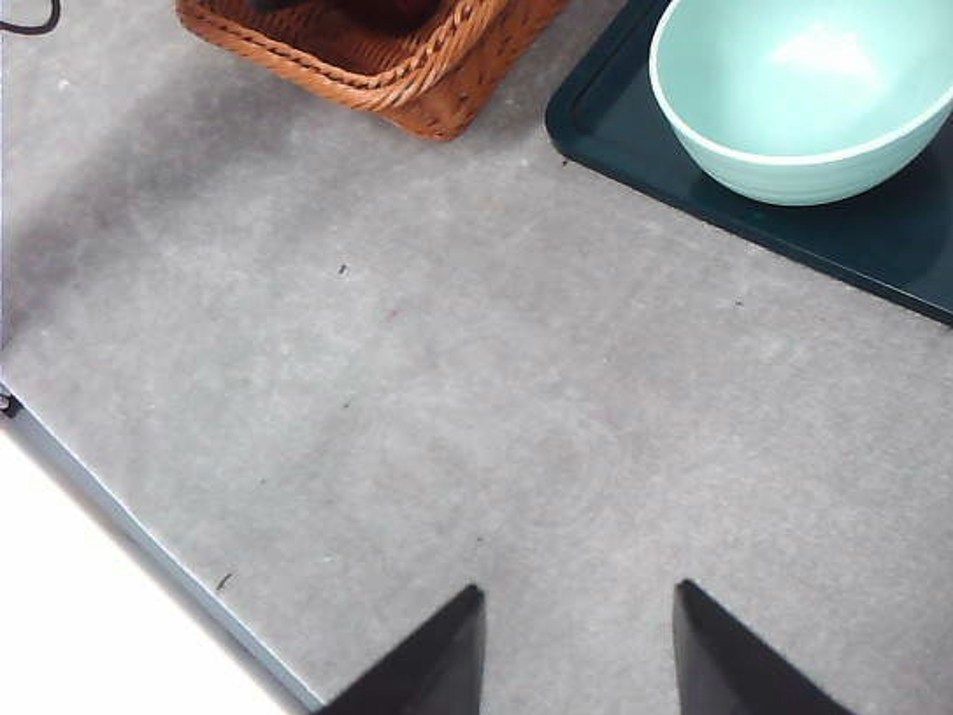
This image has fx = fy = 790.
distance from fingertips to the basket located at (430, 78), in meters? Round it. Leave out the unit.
0.29
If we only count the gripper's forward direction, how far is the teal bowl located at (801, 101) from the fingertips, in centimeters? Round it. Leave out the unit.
27
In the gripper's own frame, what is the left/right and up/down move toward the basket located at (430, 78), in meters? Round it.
left: 0.06 / up: 0.09
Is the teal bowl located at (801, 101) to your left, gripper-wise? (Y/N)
N
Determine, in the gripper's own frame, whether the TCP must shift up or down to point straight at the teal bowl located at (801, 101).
up
